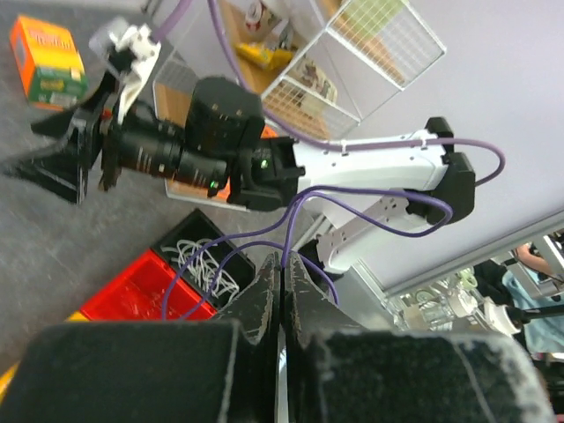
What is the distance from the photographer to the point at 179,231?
1.727 ft

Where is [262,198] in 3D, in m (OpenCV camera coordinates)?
(-0.027, -0.015, 0.377)

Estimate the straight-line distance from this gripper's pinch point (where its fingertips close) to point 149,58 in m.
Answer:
0.240

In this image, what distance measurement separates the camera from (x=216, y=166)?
357 millimetres

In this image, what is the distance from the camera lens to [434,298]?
92.2cm

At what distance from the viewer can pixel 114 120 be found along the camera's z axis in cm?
30.6

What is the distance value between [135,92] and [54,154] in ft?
0.299

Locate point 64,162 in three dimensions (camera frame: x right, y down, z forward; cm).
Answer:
(-20.2, -4.5, 31.0)

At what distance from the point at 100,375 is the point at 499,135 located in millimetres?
829

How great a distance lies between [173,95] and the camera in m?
0.774

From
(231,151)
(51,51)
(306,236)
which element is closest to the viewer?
(231,151)

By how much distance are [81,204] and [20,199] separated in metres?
0.075

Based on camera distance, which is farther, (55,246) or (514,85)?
(514,85)

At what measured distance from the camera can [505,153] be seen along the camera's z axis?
0.715 metres

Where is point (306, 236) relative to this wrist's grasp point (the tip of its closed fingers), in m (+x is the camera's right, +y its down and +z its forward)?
(0.049, 0.041, 0.718)

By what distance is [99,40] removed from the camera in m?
0.269

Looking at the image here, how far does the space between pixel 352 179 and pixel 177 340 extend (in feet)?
1.256

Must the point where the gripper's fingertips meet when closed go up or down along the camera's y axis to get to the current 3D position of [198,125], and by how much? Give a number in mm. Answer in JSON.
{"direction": "up", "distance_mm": 98}

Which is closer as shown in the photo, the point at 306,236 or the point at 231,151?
the point at 231,151

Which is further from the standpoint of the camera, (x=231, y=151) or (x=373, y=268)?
(x=373, y=268)

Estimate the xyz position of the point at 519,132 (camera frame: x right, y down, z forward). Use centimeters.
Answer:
(46.7, -16.0, 68.8)

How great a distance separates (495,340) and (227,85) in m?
0.326

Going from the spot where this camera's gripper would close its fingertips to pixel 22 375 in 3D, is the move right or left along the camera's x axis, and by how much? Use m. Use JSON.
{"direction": "left", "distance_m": 0.021}

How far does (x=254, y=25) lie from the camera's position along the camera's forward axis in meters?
0.613

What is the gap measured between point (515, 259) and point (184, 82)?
3.138 ft

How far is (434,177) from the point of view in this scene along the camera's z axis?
408mm

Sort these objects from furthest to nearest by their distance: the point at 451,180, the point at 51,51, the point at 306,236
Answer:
the point at 306,236, the point at 51,51, the point at 451,180
